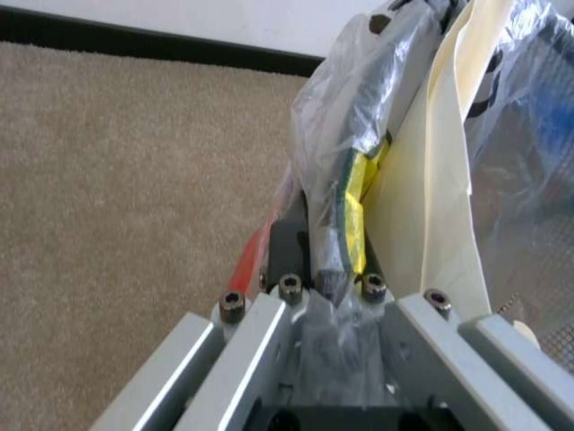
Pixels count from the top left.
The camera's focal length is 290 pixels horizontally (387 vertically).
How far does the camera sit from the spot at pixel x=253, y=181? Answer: Looks like 612 millimetres.
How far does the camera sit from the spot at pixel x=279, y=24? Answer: Looks like 657 millimetres.
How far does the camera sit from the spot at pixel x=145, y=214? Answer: Looks like 505 millimetres.
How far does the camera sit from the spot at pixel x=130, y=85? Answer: Looks like 622 millimetres.
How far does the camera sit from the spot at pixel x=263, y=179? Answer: Looks like 622 millimetres.
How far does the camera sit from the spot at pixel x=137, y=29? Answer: Looks like 593 millimetres.
